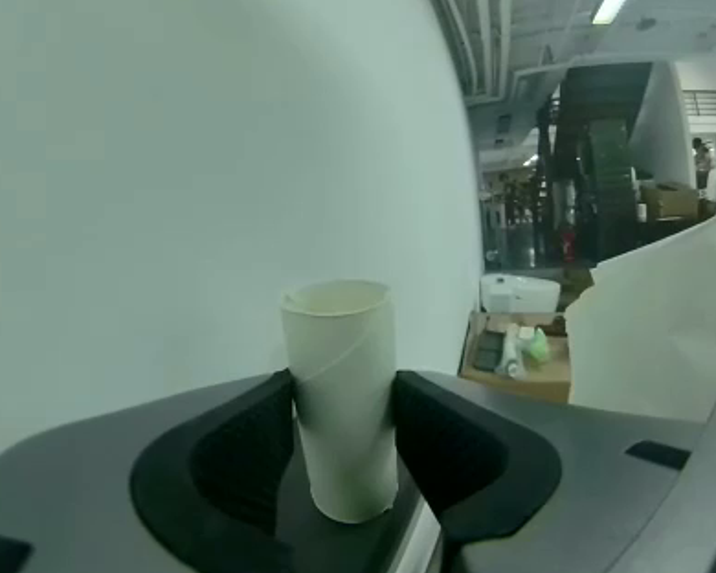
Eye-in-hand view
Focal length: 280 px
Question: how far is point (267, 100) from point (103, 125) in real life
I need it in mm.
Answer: ~111 mm

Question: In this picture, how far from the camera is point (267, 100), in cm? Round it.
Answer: It's roughly 15 cm from the lens.

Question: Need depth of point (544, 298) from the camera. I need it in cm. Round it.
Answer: Looks like 158 cm.

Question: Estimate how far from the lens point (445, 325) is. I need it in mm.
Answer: Approximately 770 mm.

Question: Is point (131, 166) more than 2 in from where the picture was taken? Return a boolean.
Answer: true

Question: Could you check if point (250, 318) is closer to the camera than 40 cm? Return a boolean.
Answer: true

